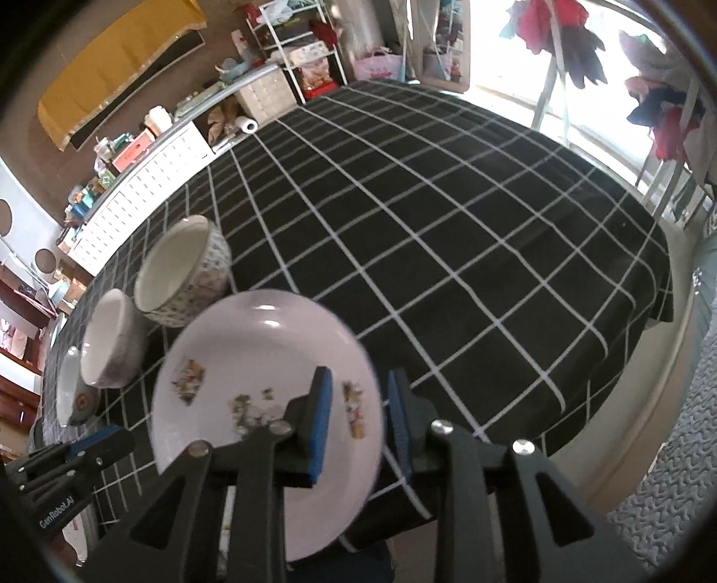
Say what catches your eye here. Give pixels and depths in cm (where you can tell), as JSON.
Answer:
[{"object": "cluttered white cabinet", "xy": [148, 180], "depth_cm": 109.8}, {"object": "clothes rack", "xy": [560, 45]}, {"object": "patterned bowl", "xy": [184, 274]}, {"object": "grey textured floor mat", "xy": [663, 507]}, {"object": "white bowl", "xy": [112, 345]}]

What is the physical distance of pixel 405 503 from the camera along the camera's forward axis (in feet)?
0.415

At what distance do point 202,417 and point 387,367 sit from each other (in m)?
0.151

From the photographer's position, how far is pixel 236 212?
0.991 ft

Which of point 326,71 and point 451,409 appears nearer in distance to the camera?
point 451,409

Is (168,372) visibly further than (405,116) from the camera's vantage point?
No

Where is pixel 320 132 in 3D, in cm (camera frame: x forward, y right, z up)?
(34.9, -5.9, 25.9)

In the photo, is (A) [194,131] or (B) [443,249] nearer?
(B) [443,249]

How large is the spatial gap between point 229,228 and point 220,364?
0.574 ft

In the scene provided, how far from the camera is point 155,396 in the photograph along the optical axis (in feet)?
0.543

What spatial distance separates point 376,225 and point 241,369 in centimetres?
16.3

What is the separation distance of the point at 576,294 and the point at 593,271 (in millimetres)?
33

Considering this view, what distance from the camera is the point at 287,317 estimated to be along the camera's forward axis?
0.181 m

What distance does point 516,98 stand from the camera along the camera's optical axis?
43.04 inches

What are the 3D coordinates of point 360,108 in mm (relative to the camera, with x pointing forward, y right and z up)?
(363, 1, 319)

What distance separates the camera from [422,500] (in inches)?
4.91

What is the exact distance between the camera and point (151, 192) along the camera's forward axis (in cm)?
116.1

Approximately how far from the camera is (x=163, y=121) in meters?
0.947
